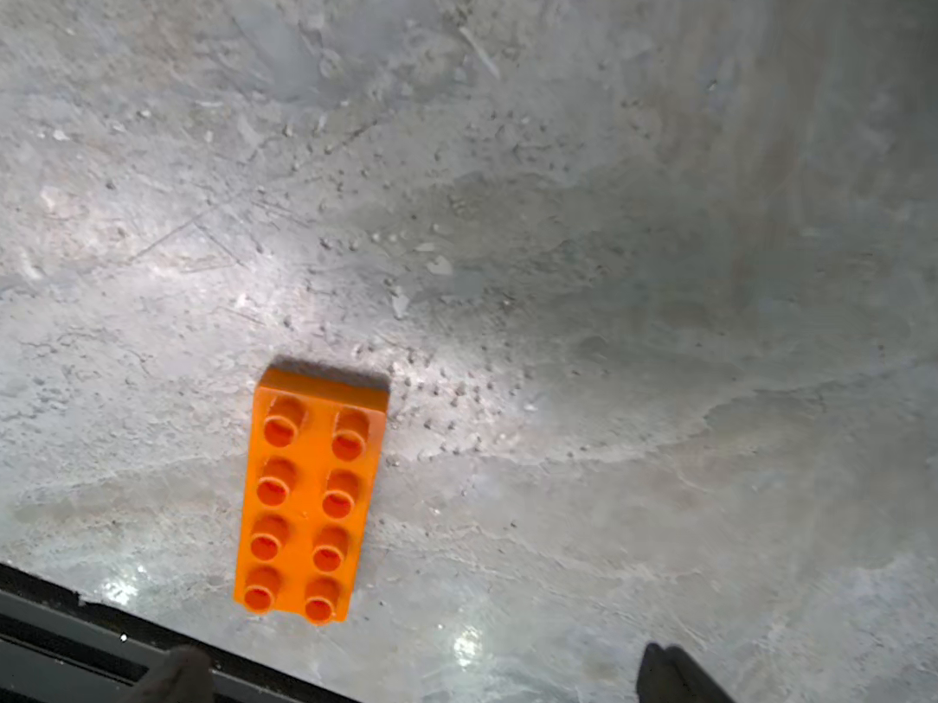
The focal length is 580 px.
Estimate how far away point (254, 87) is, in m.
0.121
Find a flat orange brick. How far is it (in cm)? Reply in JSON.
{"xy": [308, 497], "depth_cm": 14.8}
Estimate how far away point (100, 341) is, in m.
0.142
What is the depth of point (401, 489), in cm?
15.9
